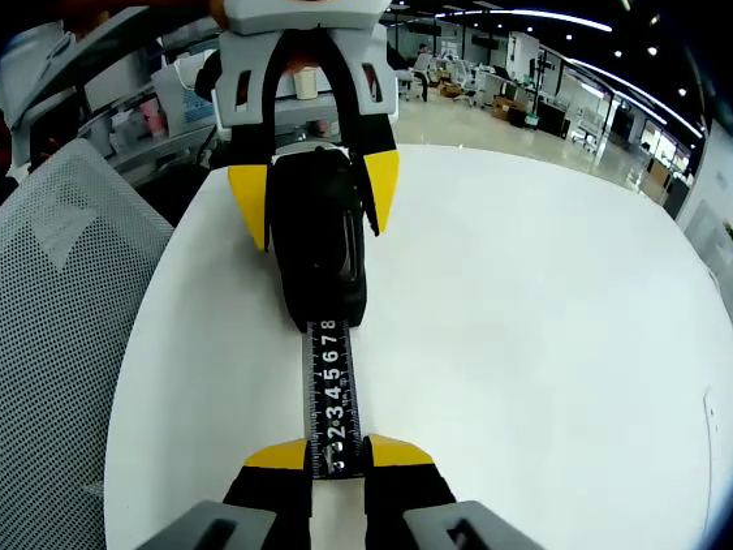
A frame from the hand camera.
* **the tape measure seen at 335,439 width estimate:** 2.4 cm
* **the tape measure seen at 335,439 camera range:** 11.7 cm
